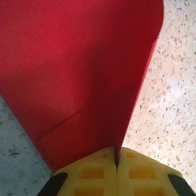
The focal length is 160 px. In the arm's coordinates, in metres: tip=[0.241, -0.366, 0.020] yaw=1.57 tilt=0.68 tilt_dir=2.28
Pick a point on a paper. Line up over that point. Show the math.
Paper: at (66, 61)
Spot straight below the gripper: (110, 151)
Error right in the picture ~ -0.027 m
Error up in the picture ~ 0.054 m
Picture right, in the arm's axes = (cos(yaw), sin(yaw)) = (cos(1.57), sin(1.57)) = (0.001, 1.000)
Picture up, in the arm's axes = (-sin(yaw), cos(yaw)) = (-1.000, 0.001)
Move = error right * picture right + error up * picture up = -0.027 * (0.001, 1.000) + 0.054 * (-1.000, 0.001) = (-0.054, -0.027) m
Goal = tip + move = (0.241, -0.366) + (-0.054, -0.027) = (0.187, -0.393) m
Distance to move = sqrt((-0.054)**2 + (-0.027)**2) = 0.060 m
Lined up already (within 0.02 m)? 0.060 >= 0.02, so no
